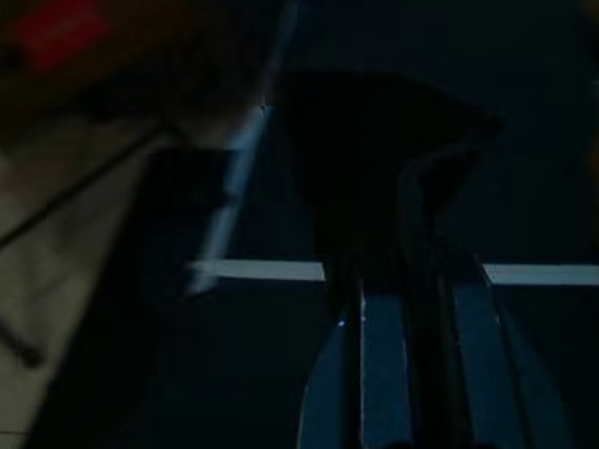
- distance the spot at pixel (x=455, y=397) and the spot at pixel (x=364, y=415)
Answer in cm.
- 1.0 centimeters.
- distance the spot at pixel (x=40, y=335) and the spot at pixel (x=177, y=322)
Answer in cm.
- 22.4 centimeters.
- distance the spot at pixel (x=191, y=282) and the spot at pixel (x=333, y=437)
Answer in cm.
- 100.6 centimeters.
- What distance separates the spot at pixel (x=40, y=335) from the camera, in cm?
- 105.8 centimeters.
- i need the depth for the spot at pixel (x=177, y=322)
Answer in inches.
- 39.9 inches.
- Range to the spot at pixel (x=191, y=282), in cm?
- 105.7 centimeters.
